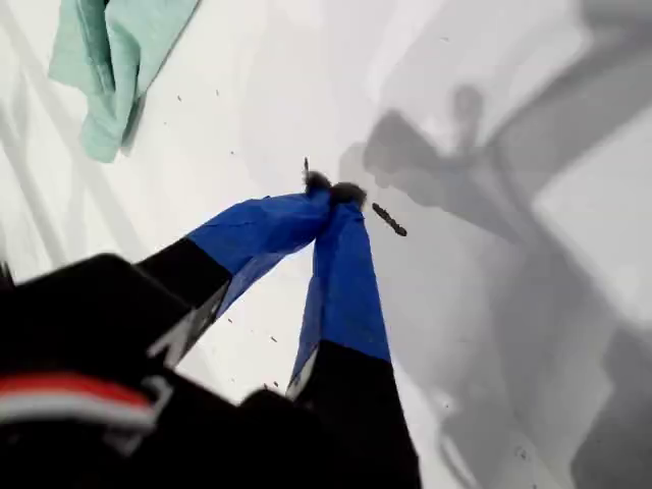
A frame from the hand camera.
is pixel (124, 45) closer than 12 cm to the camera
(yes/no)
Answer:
No
